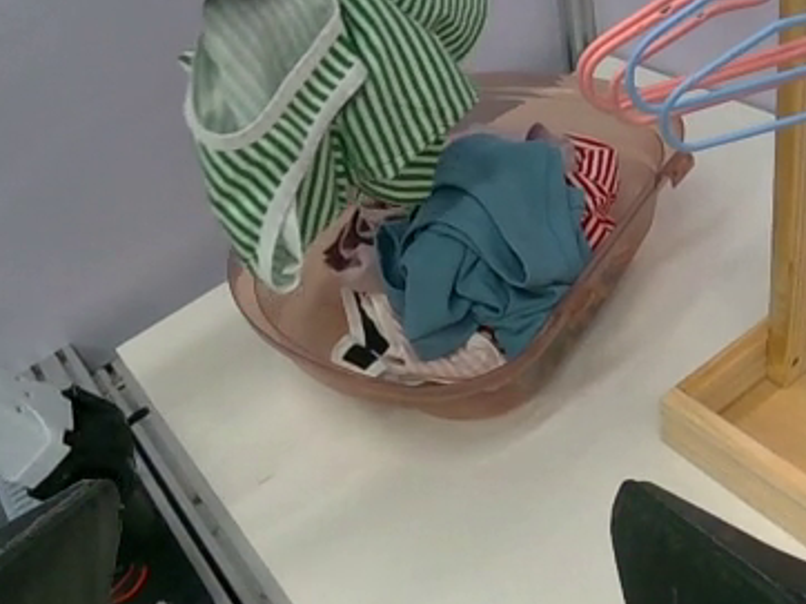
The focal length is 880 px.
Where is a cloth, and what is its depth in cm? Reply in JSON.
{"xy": [490, 250], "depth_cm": 68.4}
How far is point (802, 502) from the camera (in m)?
0.56
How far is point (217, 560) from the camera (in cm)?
70.7
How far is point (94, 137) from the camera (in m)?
0.85
